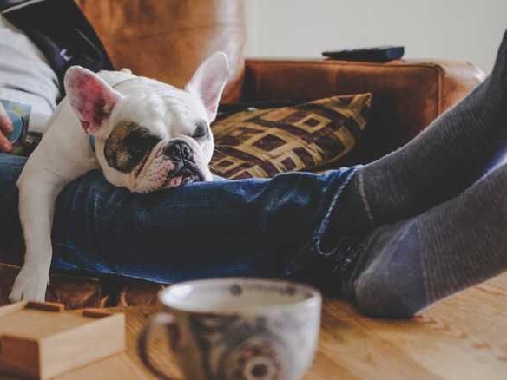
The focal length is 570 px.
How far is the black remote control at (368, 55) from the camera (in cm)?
156.6
